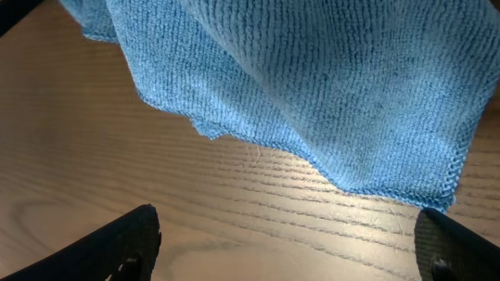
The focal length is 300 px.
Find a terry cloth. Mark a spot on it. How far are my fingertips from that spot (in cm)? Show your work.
Where the fingertips would meet: pixel (283, 230), depth ≈ 9.5 cm
Terry cloth: pixel (326, 56), depth ≈ 9.6 cm
Forward = object depth - fingertip depth = 9.6 - 9.5 = 0.1 cm
Right of the fingertips ≈ 1.4 cm
Down from the fingertips ≈ -5.5 cm
Straight-line distance = sqrt(forward^2 + right^2 + down^2) = sqrt(0.1^2 + 1.4^2 + (-5.5)^2) = 5.7 cm
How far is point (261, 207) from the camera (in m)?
0.170
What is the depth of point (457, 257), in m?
0.072
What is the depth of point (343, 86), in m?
0.101
